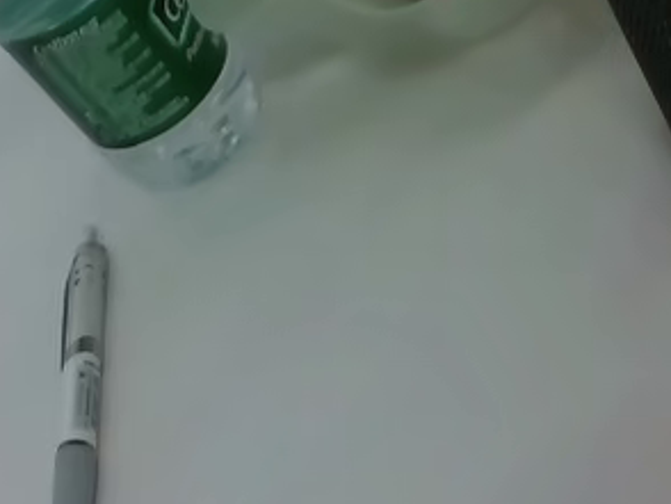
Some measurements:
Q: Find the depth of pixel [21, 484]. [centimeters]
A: 42.6 cm
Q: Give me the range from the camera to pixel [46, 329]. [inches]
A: 18.4 in
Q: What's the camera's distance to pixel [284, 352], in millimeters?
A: 406 mm
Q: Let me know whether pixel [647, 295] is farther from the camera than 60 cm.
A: No
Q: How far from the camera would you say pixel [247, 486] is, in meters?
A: 0.381 m
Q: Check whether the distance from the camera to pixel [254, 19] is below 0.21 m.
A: No
